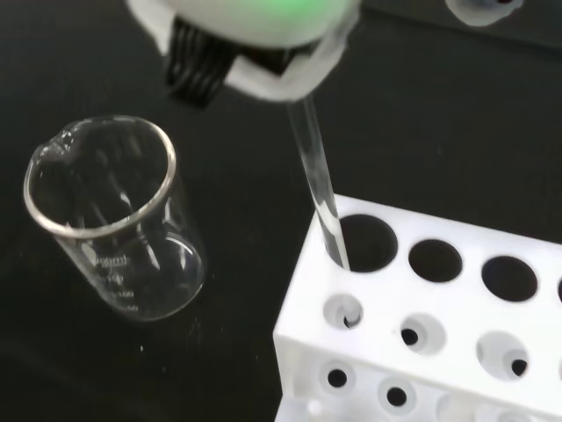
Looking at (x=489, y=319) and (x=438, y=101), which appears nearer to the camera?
(x=489, y=319)

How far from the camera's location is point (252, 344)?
0.954 feet

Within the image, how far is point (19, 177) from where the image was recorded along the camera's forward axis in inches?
14.48

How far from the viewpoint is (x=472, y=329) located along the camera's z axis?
7.92 inches

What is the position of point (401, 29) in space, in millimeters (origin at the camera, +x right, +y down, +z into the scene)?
(94, -145, 430)

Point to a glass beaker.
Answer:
(111, 215)

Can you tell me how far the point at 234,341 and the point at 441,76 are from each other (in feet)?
0.805

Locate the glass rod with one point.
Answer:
(318,183)

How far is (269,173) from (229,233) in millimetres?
52

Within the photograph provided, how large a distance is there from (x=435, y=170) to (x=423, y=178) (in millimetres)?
10

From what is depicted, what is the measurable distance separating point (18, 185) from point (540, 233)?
333 millimetres

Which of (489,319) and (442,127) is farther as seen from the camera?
(442,127)

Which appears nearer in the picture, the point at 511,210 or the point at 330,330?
the point at 330,330

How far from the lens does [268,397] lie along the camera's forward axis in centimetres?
27.4

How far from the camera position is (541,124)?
365mm

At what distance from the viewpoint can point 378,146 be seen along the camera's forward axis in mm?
364

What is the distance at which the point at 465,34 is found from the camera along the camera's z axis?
42.1 centimetres

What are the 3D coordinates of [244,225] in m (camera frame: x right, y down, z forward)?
(-0.024, 0.009, 0.334)

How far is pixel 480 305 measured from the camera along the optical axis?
0.207 meters

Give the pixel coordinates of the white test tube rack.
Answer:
(421, 325)
